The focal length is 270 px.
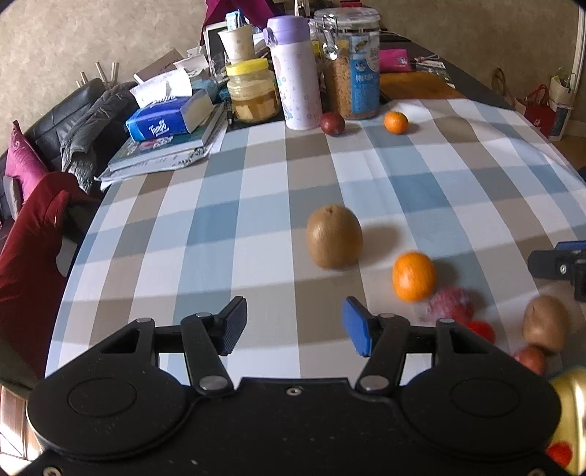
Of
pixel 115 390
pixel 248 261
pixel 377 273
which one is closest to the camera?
pixel 115 390

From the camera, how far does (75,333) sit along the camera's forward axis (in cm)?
25.6

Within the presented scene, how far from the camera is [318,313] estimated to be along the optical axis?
23.8cm

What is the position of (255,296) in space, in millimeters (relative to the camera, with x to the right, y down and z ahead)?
(-38, 56, 258)

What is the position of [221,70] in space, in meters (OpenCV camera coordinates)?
(-0.195, -0.446, 0.608)

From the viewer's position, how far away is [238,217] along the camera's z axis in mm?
327

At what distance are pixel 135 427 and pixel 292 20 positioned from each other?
426 mm

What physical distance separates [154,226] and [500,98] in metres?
0.769

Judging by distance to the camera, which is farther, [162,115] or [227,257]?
[162,115]

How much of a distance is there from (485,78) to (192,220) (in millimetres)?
1989

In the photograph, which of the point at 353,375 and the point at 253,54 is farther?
the point at 253,54

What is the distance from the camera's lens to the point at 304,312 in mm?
240

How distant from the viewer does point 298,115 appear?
0.407 m

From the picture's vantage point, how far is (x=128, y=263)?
31.3cm

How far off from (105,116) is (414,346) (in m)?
0.902

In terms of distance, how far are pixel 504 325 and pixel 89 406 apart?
290mm

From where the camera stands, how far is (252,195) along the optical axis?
1.139ft

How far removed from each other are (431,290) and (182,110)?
0.471 m

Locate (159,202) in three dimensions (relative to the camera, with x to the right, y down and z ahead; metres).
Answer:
(-0.207, -0.055, 0.378)

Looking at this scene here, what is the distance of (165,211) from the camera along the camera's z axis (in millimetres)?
362

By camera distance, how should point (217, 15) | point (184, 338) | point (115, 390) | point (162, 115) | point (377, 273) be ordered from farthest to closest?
1. point (217, 15)
2. point (162, 115)
3. point (377, 273)
4. point (184, 338)
5. point (115, 390)

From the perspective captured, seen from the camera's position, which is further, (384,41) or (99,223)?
(384,41)

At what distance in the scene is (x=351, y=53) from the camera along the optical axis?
0.328m
